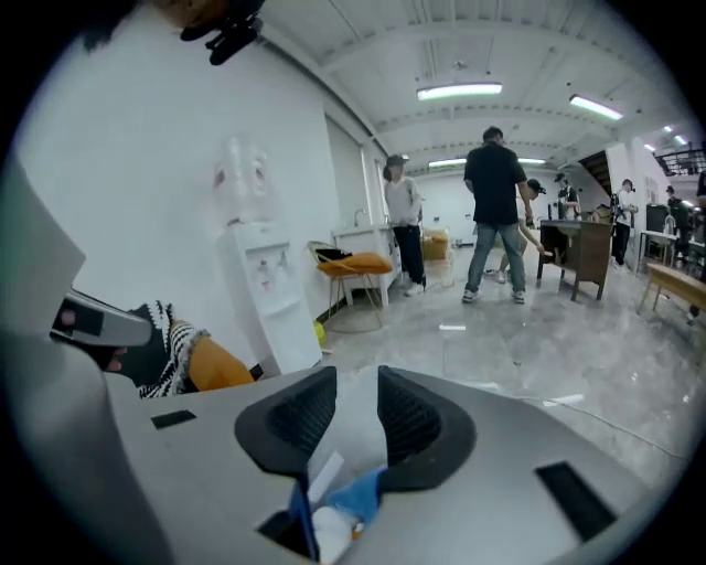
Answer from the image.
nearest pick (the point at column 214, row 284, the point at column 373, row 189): the point at column 214, row 284
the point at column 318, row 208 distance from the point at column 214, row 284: 1.2 m
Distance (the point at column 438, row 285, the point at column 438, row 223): 4.3 m
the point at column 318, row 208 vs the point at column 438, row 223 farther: the point at column 438, row 223
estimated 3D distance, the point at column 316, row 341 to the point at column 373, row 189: 3.5 m
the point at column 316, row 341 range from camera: 1.0 m
